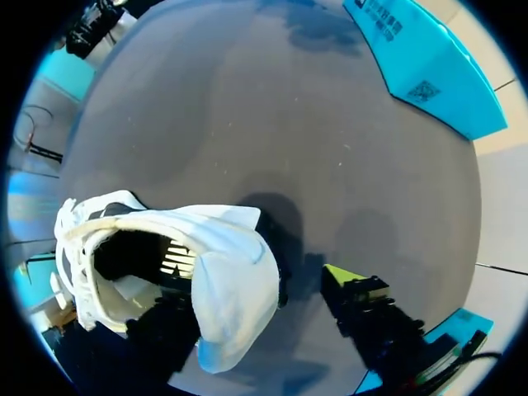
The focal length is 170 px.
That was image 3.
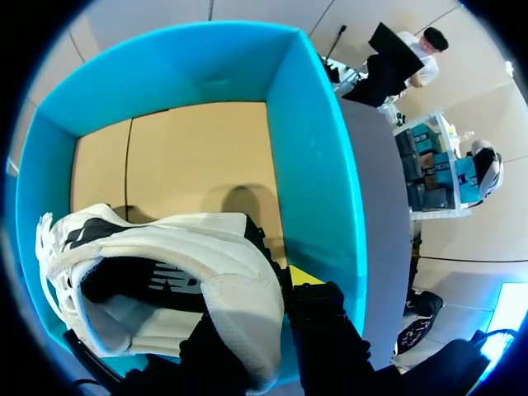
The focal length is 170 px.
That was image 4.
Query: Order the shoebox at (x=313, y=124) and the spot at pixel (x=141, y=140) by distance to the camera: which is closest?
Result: the shoebox at (x=313, y=124)
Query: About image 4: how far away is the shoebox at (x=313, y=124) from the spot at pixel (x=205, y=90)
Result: roughly 15.6 cm
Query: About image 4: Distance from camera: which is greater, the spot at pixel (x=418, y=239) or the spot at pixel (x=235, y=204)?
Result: the spot at pixel (x=418, y=239)
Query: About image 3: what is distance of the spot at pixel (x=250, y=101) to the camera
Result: roughly 16.1 cm
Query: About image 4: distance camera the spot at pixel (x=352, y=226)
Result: roughly 10.0 cm
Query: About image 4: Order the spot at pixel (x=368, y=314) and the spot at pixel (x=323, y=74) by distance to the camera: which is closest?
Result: the spot at pixel (x=323, y=74)
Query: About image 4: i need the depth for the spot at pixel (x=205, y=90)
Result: roughly 17.7 cm
